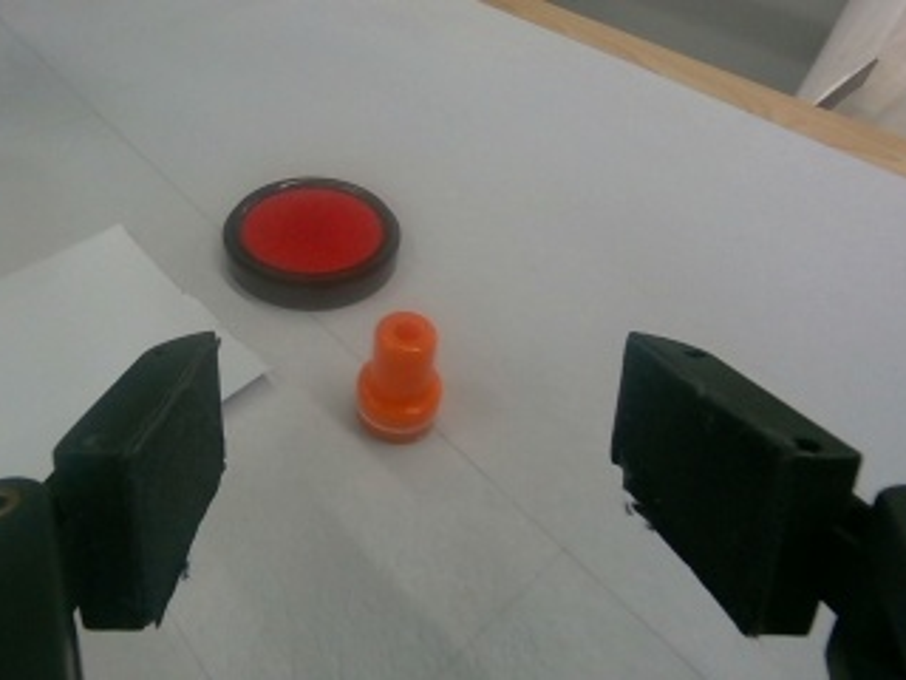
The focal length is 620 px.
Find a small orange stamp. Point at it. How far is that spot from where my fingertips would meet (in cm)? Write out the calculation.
Where the fingertips would meet: pixel (412, 375), depth ≈ 11.2 cm
Small orange stamp: pixel (403, 378), depth ≈ 17.5 cm
Forward = object depth − fingertip depth = 17.5 − 11.2 = 6.3 cm
Right of the fingertips ≈ 0.2 cm
Down from the fingertips ≈ 0.5 cm
Distance = √(forward² + right² + down²) = √(6.3² + 0.2² + 0.5²) = 6.3 cm
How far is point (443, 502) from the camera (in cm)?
17.7
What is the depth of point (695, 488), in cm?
8.0
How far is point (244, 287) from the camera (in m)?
0.234
